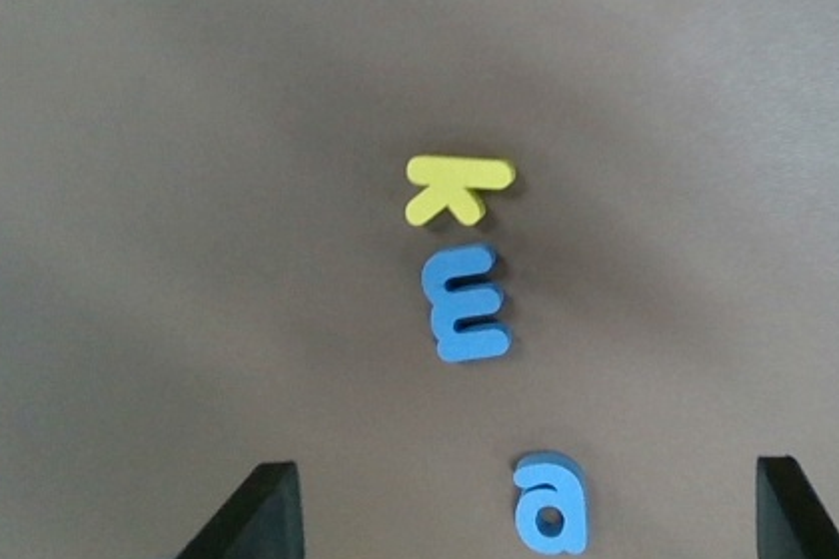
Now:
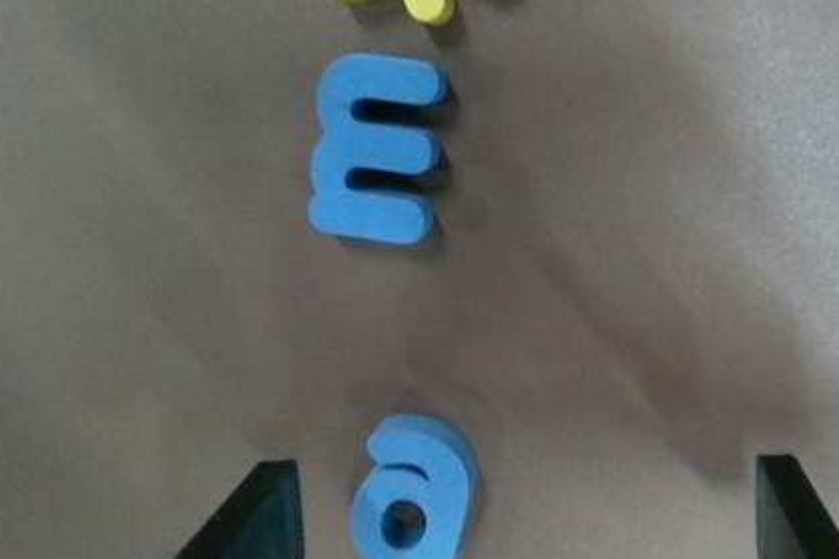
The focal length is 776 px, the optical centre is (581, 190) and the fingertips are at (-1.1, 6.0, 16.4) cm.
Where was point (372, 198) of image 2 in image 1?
[472, 334]
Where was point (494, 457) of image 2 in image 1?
[592, 465]
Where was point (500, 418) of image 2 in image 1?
[588, 439]
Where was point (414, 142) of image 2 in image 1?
[487, 294]
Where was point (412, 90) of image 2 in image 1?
[476, 265]
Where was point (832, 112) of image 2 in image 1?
[730, 195]
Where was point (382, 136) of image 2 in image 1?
[468, 296]
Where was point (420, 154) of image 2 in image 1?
[493, 299]
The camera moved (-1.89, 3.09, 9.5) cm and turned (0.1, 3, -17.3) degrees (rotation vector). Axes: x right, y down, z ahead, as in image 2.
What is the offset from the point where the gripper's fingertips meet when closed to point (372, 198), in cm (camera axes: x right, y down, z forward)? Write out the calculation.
Match in image 1: (472, 334)
Lens distortion: small
With the camera's turn undone = (472, 334) rotated by (-0.1, -3, 17.3) degrees = (392, 291)
Disparity in y = 291 - 198 = 93 px
Pixels from centre = 291 - 190 = 101 px
Depth = (focal length · move down - pixels from centre · move ahead) / disparity = (776 · 3.09 - 101 · 9.5) / 93 = (2397.84 - 959.5) / 93 = 1438.34 / 93 = 15.5 cm
Right of the camera = (x - centre x) · depth / focal length = (372 - 581) · 15.5 / 776 = -4.2 cm
Down from the camera = (y - centre y) · depth / focal length = (198 - 190) · 15.5 / 776 = 0.2 cm
Offset = (right, down, depth) - fingertips = (-4.2, 0.2, 15.5) - (-1.1, 6.0, 16.4) = (-3.1, -5.8, -0.9) cm
If I closed now, would that point be between the fingertips? no
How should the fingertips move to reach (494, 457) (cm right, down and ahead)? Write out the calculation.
Match in image 1: (592, 465)
Lens distortion: small
With the camera's turn undone = (592, 465) rotated by (-0.1, -3, 17.3) degrees = (469, 452)
Disparity in x = 469 - 494 = -25 px
Pixels from centre = 469 - 581 = -112 px
Depth = (focal length · move right - pixels from centre · move ahead) / disparity = (776 · (-1.89) - (-112) · 9.5) / (-25) = (-1466.64 - (-1064)) / (-25) = -402.64 / (-25) = 16.1 cm
Right of the camera = (x - centre x) · depth / focal length = (494 - 581) · 16.1 / 776 = -1.8 cm
Down from the camera = (y - centre y) · depth / focal length = (457 - 190) · 16.1 / 776 = 5.5 cm
Offset = (right, down, depth) - fingertips = (-1.8, 5.5, 16.1) - (-1.1, 6.0, 16.4) = (-0.7, -0.5, -0.3) cm
If I closed now, would that point be between the fingertips? yes
